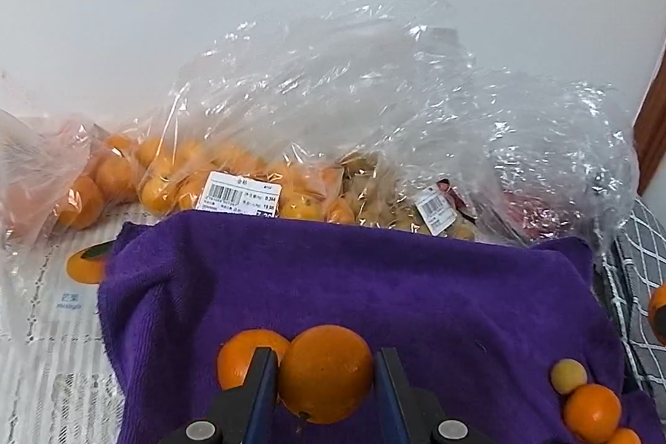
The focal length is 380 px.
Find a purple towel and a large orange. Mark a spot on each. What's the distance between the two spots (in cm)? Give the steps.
Purple towel: at (479, 319), depth ≈ 26.0 cm
Large orange: at (325, 369), depth ≈ 11.1 cm
Gap across the image ≈ 11.4 cm
Depth gap = 26.0 - 11.1 = 14.9 cm
Total distance = √(gap across the image² + depth gap²) = √(11.4² + 14.9²) = 18.8 cm
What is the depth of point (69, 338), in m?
0.182
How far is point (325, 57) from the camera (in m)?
0.285
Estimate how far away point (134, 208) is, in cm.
27.4
